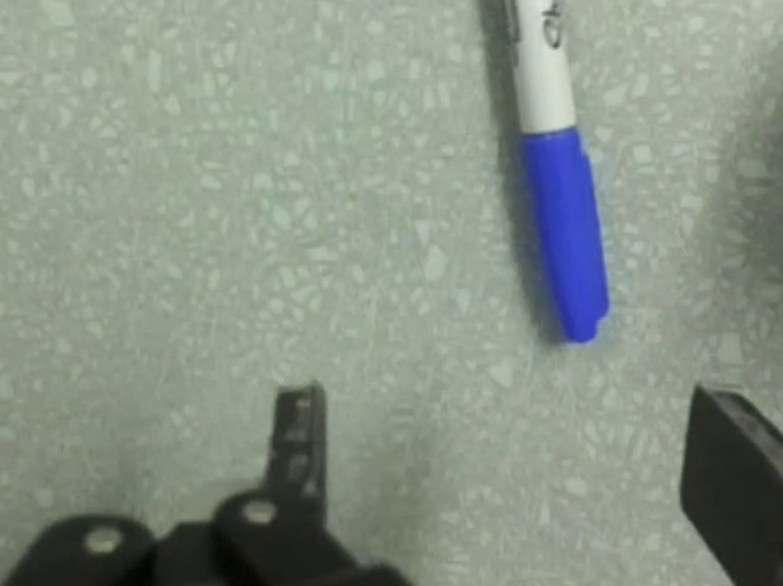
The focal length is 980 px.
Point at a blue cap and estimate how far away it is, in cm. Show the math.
Position in the image: (557, 165)
Endpoints: (553, 133), (586, 341)
Apparent size = √((586 − 553)² + (341 − 133)²) = 211 px
True size ≈ 5.2 cm
Distance = focal length × true size / apparent size = 980 × 5.2 / 211 = 24.2 cm
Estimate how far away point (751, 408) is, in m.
0.153
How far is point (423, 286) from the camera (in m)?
0.248
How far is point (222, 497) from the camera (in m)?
0.271
